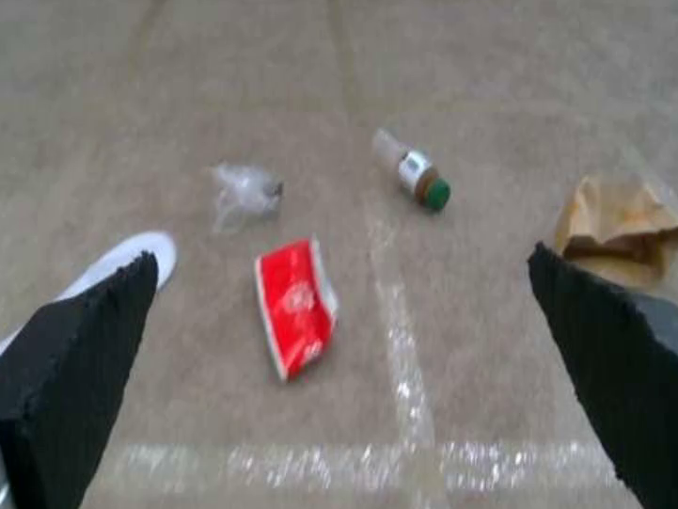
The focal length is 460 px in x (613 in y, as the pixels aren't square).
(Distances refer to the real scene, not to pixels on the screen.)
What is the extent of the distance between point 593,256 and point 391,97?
51.2 centimetres

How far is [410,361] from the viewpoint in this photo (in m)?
0.604

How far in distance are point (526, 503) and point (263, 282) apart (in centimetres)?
37.7

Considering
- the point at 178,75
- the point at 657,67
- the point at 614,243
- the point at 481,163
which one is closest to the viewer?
the point at 614,243

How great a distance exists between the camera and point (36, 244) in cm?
69.3

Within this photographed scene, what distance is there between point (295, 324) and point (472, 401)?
232mm

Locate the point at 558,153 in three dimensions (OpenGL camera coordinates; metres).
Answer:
(0.438, 0.151, -0.950)

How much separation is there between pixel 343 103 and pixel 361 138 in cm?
12.1

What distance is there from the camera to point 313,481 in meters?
0.493

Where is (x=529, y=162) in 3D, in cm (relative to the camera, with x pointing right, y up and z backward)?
(37.2, 13.5, -92.4)

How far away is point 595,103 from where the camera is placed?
1.103m

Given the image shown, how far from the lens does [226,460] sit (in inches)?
19.70

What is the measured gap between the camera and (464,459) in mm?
523

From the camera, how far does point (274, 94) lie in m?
1.048

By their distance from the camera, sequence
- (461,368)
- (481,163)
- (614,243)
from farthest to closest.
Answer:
1. (481,163)
2. (614,243)
3. (461,368)

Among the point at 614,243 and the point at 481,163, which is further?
the point at 481,163

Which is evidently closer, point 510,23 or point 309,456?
point 309,456

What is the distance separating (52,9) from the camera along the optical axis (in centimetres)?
130.2

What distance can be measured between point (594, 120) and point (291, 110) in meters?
0.668

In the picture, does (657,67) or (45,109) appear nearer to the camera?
(45,109)

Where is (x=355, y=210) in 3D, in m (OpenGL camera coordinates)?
(0.028, 0.057, -0.797)

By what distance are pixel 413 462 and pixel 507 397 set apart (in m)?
0.147

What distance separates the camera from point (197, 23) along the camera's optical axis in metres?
1.287
